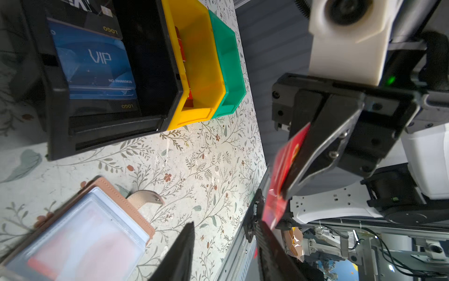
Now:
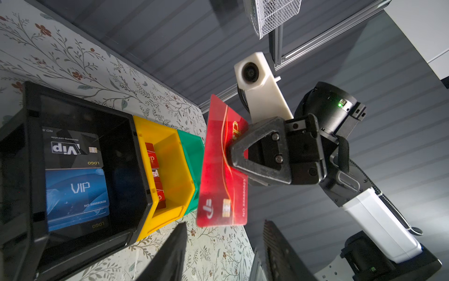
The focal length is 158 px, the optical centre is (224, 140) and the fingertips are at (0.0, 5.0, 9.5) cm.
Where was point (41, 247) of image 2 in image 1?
[68, 104]
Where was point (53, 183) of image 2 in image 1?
[66, 42]
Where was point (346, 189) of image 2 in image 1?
[440, 112]
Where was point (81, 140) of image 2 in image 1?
out of view
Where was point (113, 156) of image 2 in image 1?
[132, 29]
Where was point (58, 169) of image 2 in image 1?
[68, 24]
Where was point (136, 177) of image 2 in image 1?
[162, 61]
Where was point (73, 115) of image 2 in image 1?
out of view
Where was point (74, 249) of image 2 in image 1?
[106, 120]
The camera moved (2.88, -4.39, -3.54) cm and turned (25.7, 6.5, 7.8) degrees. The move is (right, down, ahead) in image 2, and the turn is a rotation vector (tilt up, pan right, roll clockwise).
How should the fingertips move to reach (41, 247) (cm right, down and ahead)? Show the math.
Same point in image 1: (68, 104)
Lens distortion: small, but non-square pixels can throw off triangulation
Estimated depth ≈ 12.3 cm
Right of the camera ≈ -14.3 cm
Down from the camera ≈ 7.8 cm
Offset = (right, down, depth) − fingertips = (-14.3, 7.8, 12.3) − (0.0, 5.0, 9.5) = (-14.3, 2.8, 2.8) cm
Between the fingers? no
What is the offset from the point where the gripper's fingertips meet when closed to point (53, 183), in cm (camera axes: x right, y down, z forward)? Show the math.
Same point in image 1: (66, 42)
Lens distortion: small, but non-square pixels can throw off triangulation
Estimated depth ≈ 18.4 cm
Right of the camera ≈ -20.1 cm
Down from the camera ≈ 4.7 cm
Offset = (right, down, depth) − fingertips = (-20.1, 4.7, 18.4) − (0.0, 5.0, 9.5) = (-20.1, -0.3, 8.9) cm
Between the fingers? no
